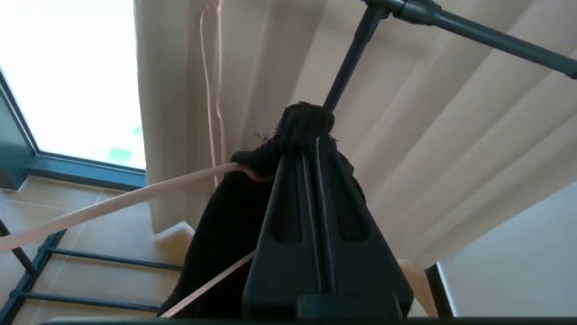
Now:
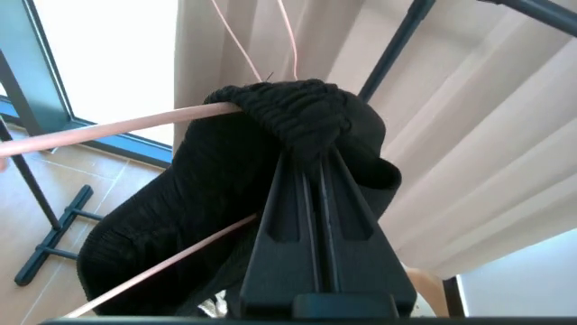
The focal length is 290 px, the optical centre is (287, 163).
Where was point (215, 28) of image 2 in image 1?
[178, 55]
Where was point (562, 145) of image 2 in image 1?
[510, 134]
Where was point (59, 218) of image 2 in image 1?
[32, 259]
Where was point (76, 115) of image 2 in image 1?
[40, 148]
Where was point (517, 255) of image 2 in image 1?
[487, 237]
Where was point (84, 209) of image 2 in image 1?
[59, 247]
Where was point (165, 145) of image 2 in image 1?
[138, 170]
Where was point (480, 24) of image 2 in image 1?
[424, 35]
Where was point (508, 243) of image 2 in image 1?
[478, 227]
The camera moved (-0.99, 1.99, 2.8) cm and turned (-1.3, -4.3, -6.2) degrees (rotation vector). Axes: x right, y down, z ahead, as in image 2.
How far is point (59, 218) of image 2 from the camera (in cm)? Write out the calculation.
Same point in image 1: (32, 259)
Lens distortion: small
Corrected for the turn = (32, 259) rotated by (1.3, 4.3, 6.2) degrees = (62, 221)
Parallax in x = 62 - 59 = 3 px, too small to triangulate
Depth by eye ≈ 110.0 cm
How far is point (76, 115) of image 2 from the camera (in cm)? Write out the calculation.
Same point in image 1: (40, 148)
Lens distortion: small
Corrected for the turn = (40, 148) rotated by (1.3, 4.3, 6.2) degrees = (78, 118)
Parallax in y = 118 - 115 = 3 px, too small to triangulate
Depth by eye ≈ 140.9 cm
